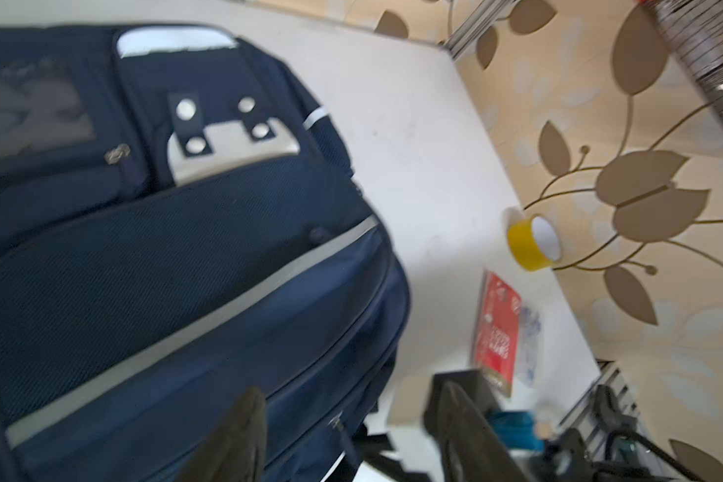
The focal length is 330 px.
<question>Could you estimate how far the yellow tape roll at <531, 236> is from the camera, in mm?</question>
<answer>~573 mm</answer>
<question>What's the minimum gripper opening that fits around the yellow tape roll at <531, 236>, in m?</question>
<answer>~0.090 m</answer>
